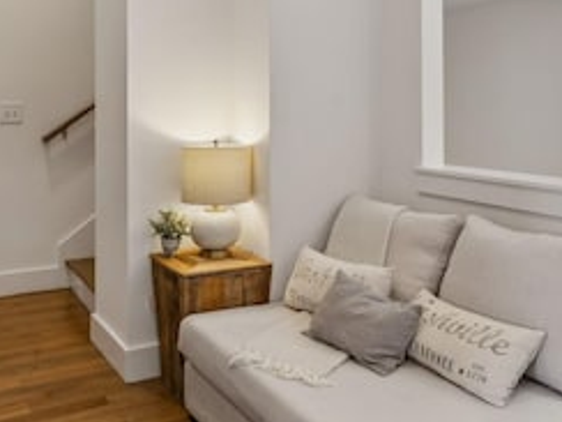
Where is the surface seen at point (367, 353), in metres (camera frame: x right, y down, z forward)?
(0.30, 0.48, 2.36)

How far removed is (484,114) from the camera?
424cm

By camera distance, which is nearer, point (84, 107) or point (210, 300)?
point (210, 300)

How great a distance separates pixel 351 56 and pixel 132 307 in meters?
1.63

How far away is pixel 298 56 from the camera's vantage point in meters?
3.01

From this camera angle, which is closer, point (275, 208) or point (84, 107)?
point (275, 208)

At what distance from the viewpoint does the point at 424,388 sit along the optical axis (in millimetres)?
2217

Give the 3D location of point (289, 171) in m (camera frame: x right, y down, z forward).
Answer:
(0.04, -0.20, 3.09)

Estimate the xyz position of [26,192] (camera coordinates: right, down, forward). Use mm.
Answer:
(-1752, -150, 4411)

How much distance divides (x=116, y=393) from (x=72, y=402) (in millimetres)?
192

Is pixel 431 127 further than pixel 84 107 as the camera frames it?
No

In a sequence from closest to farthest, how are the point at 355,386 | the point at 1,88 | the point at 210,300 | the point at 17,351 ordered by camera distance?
the point at 355,386 → the point at 210,300 → the point at 17,351 → the point at 1,88

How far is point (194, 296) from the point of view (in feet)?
9.56

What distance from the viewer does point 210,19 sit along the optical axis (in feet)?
10.4

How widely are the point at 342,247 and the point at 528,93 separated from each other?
179cm

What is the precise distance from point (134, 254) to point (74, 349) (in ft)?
2.41

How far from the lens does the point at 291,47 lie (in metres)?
2.98

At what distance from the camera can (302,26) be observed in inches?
118

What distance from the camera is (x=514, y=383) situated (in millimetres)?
2124

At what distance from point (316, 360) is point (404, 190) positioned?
1.15 m

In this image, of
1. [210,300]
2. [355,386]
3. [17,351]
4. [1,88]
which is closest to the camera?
[355,386]

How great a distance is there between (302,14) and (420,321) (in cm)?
150

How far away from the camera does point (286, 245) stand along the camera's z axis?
314cm
